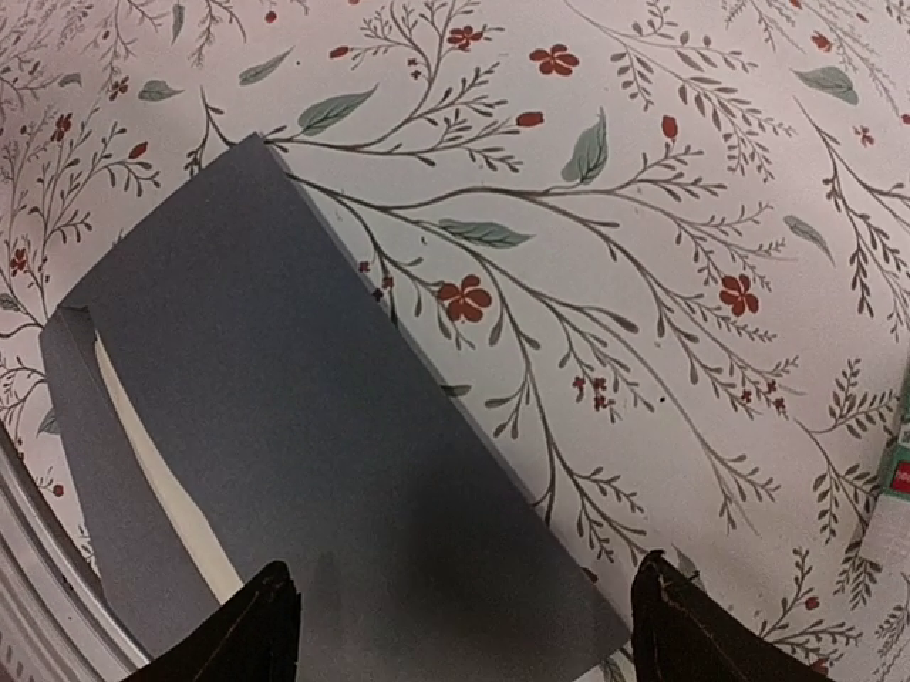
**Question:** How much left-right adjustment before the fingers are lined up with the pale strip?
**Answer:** 3.8 inches to the left.

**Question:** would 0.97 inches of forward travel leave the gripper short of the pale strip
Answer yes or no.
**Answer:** Yes.

